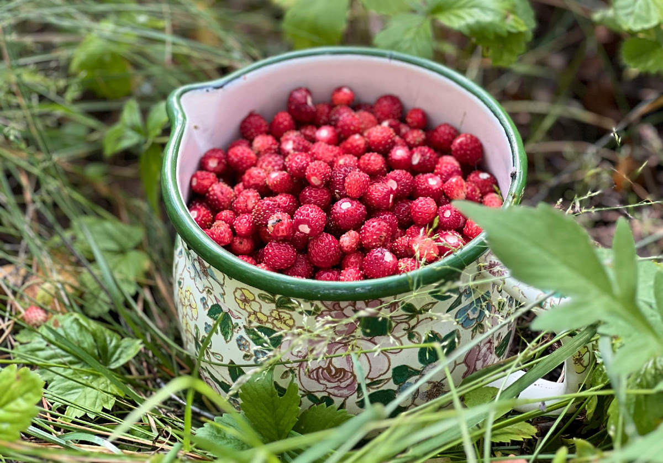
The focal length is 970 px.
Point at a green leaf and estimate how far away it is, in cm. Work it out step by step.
Location: (269, 406)
Opposite edges: (251, 378), (287, 436)
Size in the image = √((287 - 251)² + (436 - 378)²) = 68 px
Actual size ≈ 2.1 cm
Distance from the camera = focal length · actual size / size in the image = 970 · 2.1 / 68 = 30.0 cm
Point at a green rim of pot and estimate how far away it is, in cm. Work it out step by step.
Location: (315, 285)
Opposite edges: (167, 208), (522, 189)
Size in the image = √((522 - 167)² + (208 - 189)²) = 356 px
Actual size ≈ 10.6 cm
Distance from the camera = focal length · actual size / size in the image = 970 · 10.6 / 356 = 28.9 cm
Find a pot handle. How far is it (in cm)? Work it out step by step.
Location: (570, 364)
Opposite edges: (489, 252), (561, 412)
Size in the image = √((561 - 489)² + (412 - 252)²) = 175 px
Actual size ≈ 5.5 cm
Distance from the camera = focal length · actual size / size in the image = 970 · 5.5 / 175 = 30.5 cm
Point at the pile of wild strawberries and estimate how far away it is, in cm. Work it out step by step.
Location: (340, 189)
Opposite edges: (194, 195), (496, 184)
Size in the image = √((496 - 194)² + (195 - 184)²) = 302 px
Actual size ≈ 10.3 cm
Distance from the camera = focal length · actual size / size in the image = 970 · 10.3 / 302 = 33.1 cm
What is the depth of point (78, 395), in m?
0.33
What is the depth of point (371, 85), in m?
0.38
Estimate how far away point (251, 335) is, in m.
0.30
